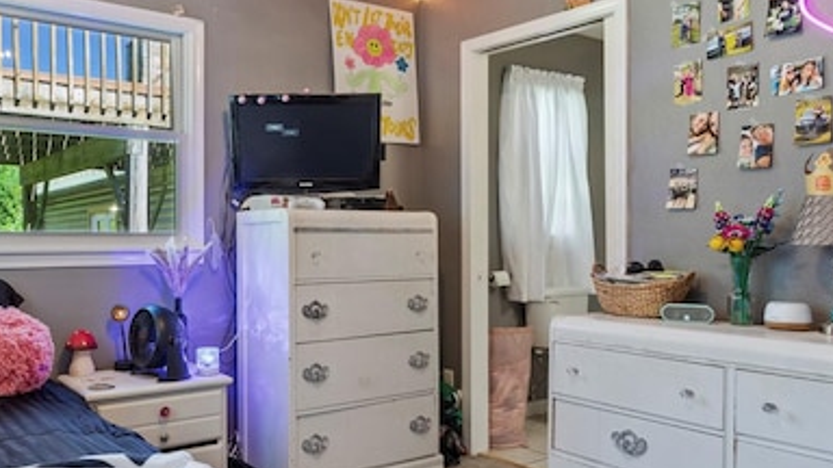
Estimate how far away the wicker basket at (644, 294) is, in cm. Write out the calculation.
Opposite edges: (593, 288), (693, 286)
True span: about 36.4 cm
Apparent span = sqrt((693 - 593)^2 + (288 - 286)^2) = 100 px
Focal length: about 700 px
Distance from the camera = focal length * true span / apparent span = 700 * 36.4 / 100 = 254.8 cm
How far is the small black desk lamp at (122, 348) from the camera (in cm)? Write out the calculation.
Opposite edges: (119, 304), (120, 370)
True span: about 27.8 cm
Apparent span = sqrt((120 - 119)^2 + (370 - 304)^2) = 66 px
Distance from the camera = focal length * true span / apparent span = 700 * 27.8 / 66 = 294.8 cm
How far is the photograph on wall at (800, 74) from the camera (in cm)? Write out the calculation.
Opposite edges: (769, 82), (824, 72)
True span: about 18.7 cm
Apparent span = sqrt((824 - 769)^2 + (82 - 72)^2) = 56 px
Distance from the camera = focal length * true span / apparent span = 700 * 18.7 / 56 = 233.8 cm
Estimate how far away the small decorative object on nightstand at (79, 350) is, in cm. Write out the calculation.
Opposite edges: (81, 328), (83, 377)
True span: about 19.1 cm
Apparent span = sqrt((83 - 81)^2 + (377 - 328)^2) = 49 px
Distance from the camera = focal length * true span / apparent span = 700 * 19.1 / 49 = 272.9 cm
